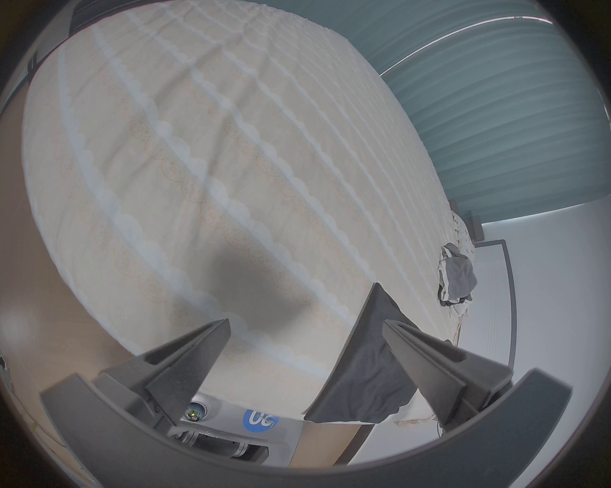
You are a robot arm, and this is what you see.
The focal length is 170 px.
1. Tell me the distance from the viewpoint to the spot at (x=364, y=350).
0.195m.
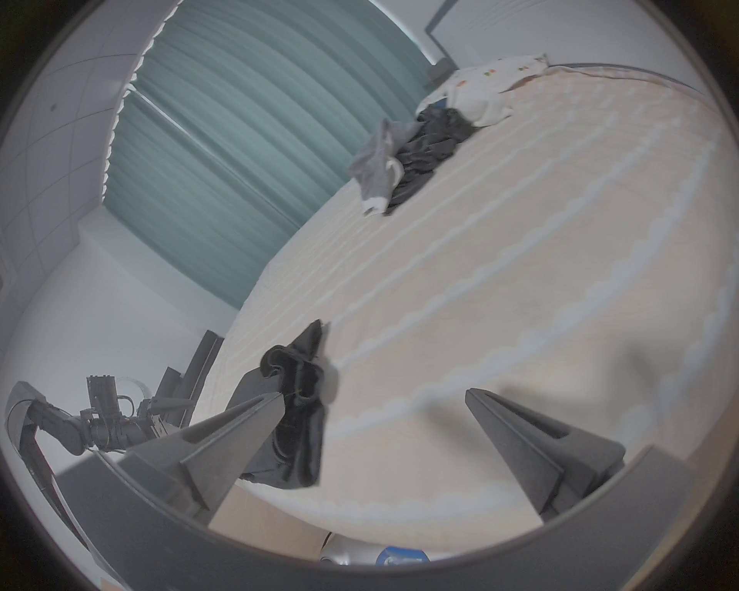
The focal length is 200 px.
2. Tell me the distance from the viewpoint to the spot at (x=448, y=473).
0.093m.
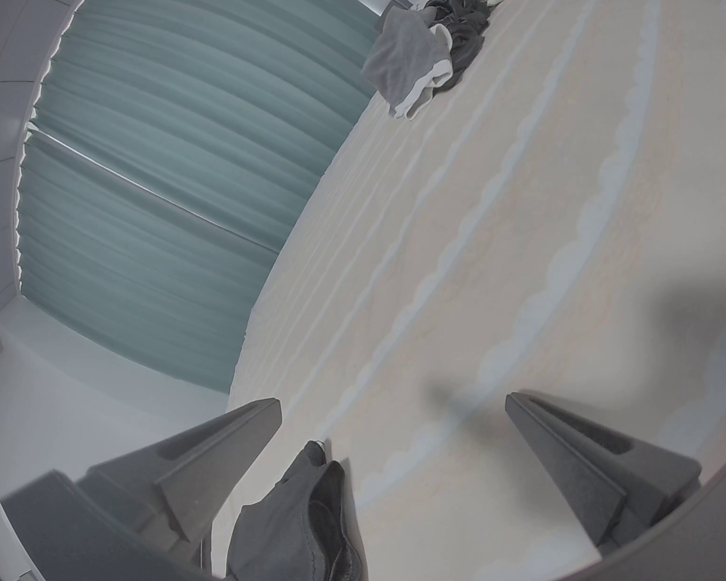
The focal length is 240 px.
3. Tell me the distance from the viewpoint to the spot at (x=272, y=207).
1.518m.
